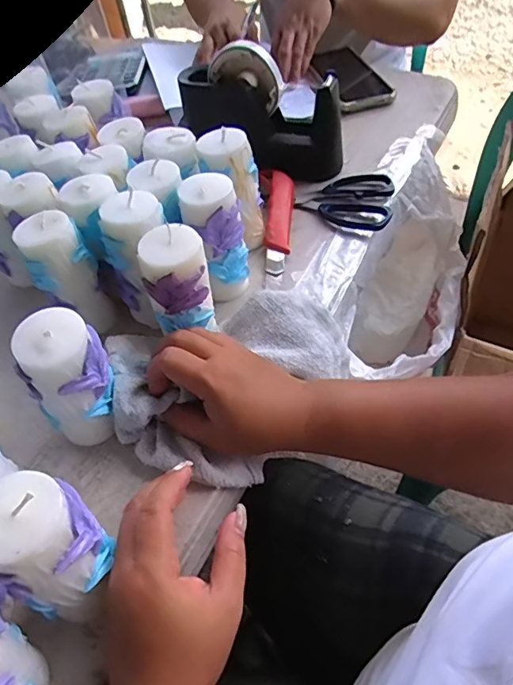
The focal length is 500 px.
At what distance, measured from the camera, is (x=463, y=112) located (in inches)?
78.94

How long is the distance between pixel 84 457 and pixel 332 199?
1.200 ft

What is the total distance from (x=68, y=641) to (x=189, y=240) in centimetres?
27.5

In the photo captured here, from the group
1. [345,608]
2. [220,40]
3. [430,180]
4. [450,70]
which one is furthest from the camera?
[450,70]

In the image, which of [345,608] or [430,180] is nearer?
[345,608]

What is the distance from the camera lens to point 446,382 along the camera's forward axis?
34.7cm

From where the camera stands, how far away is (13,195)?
42.3 cm

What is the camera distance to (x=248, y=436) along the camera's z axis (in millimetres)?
342

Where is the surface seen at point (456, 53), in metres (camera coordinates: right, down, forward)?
(0.946, -1.365, 2.344)

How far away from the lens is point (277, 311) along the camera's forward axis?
42.5cm

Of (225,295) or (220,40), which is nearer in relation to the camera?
(225,295)

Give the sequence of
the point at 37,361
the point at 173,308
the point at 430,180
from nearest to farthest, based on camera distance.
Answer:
the point at 37,361, the point at 173,308, the point at 430,180

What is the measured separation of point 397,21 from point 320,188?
43.4 centimetres

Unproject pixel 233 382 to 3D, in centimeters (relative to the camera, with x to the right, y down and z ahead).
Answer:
(-1.5, 2.7, 33.9)

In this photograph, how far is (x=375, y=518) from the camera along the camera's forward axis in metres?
0.473

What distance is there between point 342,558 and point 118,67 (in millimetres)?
754

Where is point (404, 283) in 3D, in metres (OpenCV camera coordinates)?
(0.210, -0.084, 0.704)

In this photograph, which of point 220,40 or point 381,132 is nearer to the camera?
point 381,132

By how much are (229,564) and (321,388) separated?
5.45 inches

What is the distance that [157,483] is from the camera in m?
0.304

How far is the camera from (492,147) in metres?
0.652

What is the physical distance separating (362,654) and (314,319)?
279mm

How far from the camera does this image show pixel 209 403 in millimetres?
346
